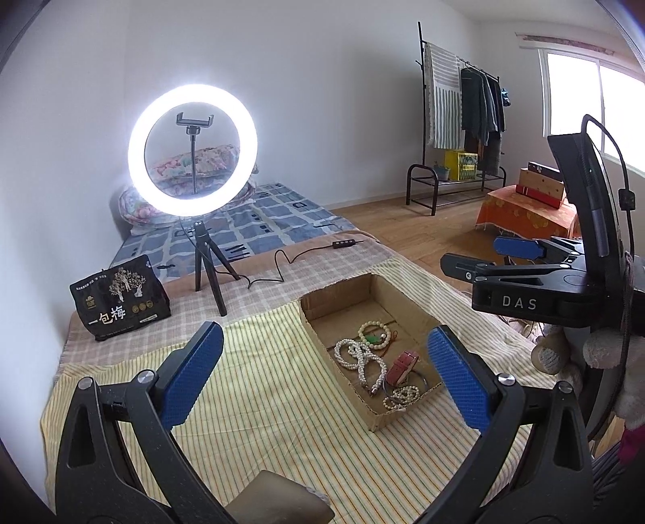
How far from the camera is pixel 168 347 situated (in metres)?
0.390

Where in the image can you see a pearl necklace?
(359, 359)

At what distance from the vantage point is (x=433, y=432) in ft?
0.810

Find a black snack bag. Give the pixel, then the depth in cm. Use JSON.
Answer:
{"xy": [119, 302], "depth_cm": 40.6}

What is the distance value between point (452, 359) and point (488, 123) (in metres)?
2.447

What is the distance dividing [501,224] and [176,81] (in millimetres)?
2356

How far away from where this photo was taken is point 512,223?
4.233ft

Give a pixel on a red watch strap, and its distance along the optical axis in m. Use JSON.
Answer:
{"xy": [402, 362], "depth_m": 0.298}

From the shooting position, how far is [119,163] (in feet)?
3.247

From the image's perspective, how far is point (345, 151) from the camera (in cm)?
186.8

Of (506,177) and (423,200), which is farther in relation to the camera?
(506,177)

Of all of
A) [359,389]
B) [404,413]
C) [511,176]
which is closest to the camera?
[404,413]

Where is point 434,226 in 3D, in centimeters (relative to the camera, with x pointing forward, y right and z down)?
(166.4, 80.1, -20.2)

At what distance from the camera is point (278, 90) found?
4.695 ft

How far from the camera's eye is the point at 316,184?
6.197ft

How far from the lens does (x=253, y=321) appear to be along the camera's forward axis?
46.3 centimetres

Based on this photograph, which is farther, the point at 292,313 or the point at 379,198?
the point at 379,198

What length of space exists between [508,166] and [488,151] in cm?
68.5

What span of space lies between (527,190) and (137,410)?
211.2cm

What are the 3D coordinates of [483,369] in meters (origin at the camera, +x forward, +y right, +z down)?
(0.069, 0.058, 0.042)

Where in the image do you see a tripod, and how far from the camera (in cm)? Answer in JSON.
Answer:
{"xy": [192, 147], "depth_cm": 38.7}

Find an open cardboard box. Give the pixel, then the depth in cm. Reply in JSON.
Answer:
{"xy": [323, 351], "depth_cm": 34.7}

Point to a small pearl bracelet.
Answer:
(401, 395)
